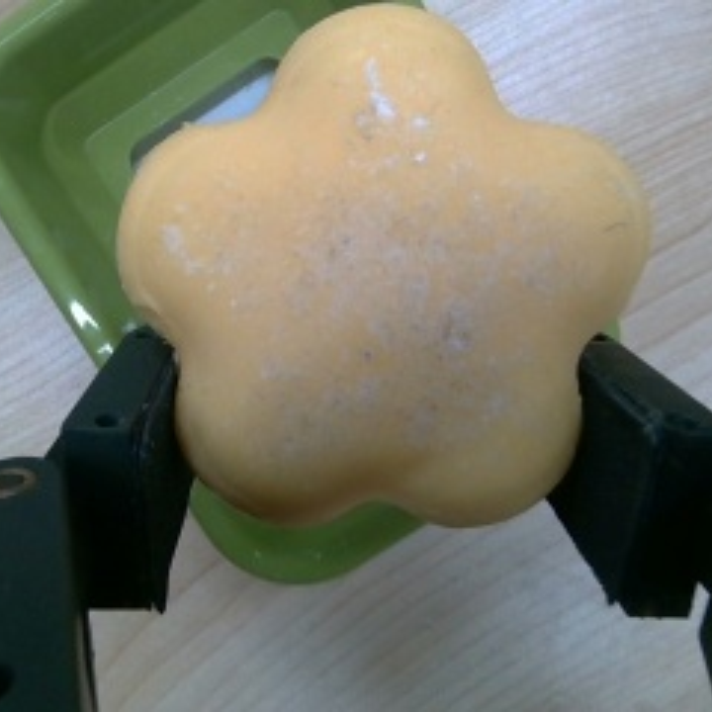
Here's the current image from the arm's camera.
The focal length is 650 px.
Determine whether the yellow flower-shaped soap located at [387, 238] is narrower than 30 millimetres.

No.

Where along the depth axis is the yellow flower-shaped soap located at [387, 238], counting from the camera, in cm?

7 centimetres.

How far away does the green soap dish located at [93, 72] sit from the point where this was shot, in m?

0.15 metres.

